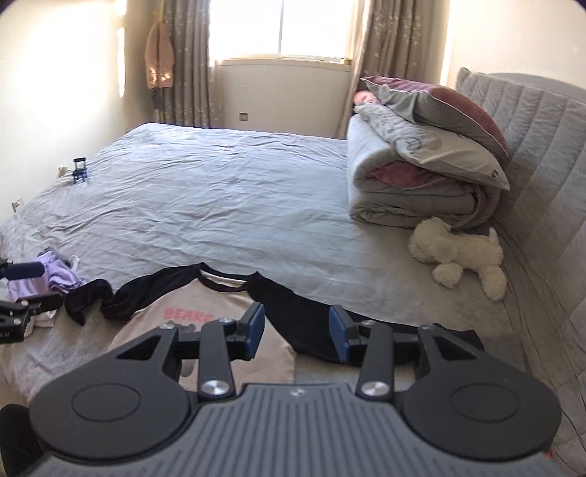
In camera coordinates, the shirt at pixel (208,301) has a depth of 56.3 cm.
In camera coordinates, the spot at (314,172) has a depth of 114.0 cm.
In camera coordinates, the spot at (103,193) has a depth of 90.8 cm.
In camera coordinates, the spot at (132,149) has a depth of 131.3 cm.
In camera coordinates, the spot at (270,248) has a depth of 72.0 cm.
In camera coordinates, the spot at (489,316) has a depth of 53.7 cm.
